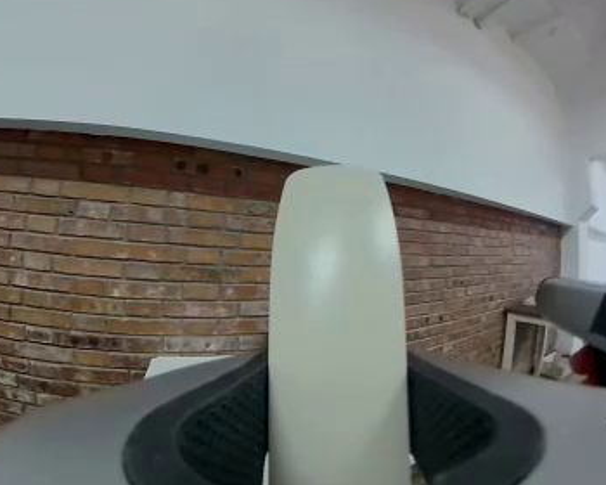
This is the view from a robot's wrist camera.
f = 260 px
What is the Euclidean distance between the point at (x=220, y=284) and the handset at (x=336, y=371)? A rough figure will do. Approximately 34 in.
For this photo, is the handset at (x=336, y=371) or the point at (x=290, y=66) closer to the camera? The handset at (x=336, y=371).
How far away from the viewer does the point at (x=409, y=272) sit? A rough figure will do. Approximately 46 in.
Is the distance from the camera to the point at (x=257, y=66) greater than the distance to the point at (x=355, y=201)? Answer yes or no. Yes.
How far does the camera sit from the point at (x=220, y=284)? A rough figure will do. Approximately 34 in.
